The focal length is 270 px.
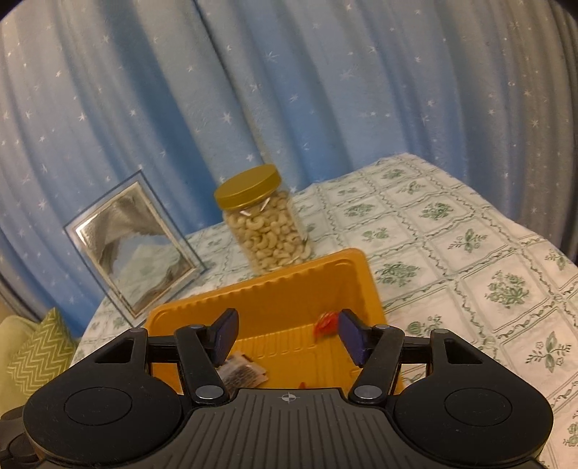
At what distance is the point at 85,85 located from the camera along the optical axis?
45.5 cm

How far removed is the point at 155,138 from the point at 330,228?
48.9 centimetres

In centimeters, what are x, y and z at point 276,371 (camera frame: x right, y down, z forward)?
(-1.1, 12.5, 25.7)

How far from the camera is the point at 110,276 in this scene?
375 mm

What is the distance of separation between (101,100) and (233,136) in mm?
384

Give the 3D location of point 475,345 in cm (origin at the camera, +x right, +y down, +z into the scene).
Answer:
(16.9, 8.6, 18.8)

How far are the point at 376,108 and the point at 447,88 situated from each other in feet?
0.845

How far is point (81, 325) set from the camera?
0.914 metres

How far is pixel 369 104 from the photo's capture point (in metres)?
0.530

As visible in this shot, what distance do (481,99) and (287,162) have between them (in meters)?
0.560

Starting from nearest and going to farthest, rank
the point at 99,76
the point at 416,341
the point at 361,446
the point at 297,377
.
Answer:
the point at 361,446 → the point at 416,341 → the point at 297,377 → the point at 99,76

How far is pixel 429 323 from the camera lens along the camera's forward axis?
230mm

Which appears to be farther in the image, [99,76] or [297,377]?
[99,76]

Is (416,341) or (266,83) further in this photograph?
(266,83)

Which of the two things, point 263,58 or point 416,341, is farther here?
point 263,58

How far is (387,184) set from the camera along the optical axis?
0.472m

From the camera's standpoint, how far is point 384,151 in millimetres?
587

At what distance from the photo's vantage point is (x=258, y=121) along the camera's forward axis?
548 mm

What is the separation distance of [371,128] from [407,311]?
1.542 feet

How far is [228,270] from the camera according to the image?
0.454 metres

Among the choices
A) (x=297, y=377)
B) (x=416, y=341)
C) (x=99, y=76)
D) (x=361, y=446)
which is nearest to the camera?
(x=361, y=446)

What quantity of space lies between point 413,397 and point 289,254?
32.2 centimetres

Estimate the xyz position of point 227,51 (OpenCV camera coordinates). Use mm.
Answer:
(-129, -423, 450)
